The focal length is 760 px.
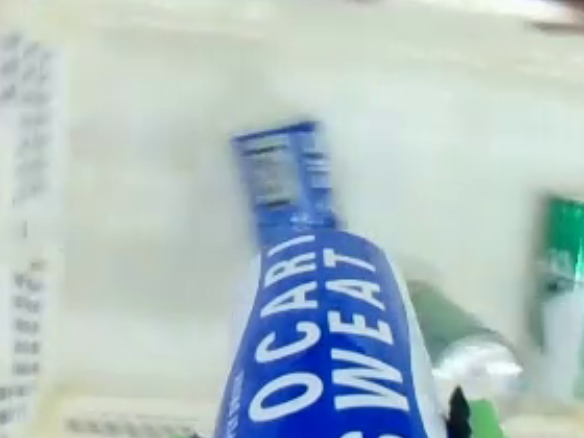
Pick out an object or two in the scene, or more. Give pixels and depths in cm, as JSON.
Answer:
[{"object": "green can", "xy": [580, 293], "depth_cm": 45.2}]

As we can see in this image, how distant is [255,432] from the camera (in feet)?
0.407

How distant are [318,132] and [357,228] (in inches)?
2.59

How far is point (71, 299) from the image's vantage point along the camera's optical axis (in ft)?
1.538

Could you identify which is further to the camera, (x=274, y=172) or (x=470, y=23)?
(x=274, y=172)

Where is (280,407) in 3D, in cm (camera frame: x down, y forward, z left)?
(3.3, 12.8, 0.2)

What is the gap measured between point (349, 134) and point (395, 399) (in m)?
0.356

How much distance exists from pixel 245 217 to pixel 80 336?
13.1cm

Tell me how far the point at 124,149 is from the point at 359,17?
7.40 inches

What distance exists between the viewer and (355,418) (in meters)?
0.122

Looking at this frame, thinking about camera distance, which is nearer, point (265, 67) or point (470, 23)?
point (470, 23)

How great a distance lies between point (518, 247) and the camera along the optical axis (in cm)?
49.4

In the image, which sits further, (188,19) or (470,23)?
(188,19)

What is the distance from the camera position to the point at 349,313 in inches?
6.37

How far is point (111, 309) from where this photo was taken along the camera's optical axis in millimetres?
472

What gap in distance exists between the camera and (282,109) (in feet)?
1.539

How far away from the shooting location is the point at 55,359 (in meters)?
0.467

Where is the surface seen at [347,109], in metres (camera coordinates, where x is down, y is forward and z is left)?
(-0.069, 0.473, -0.035)
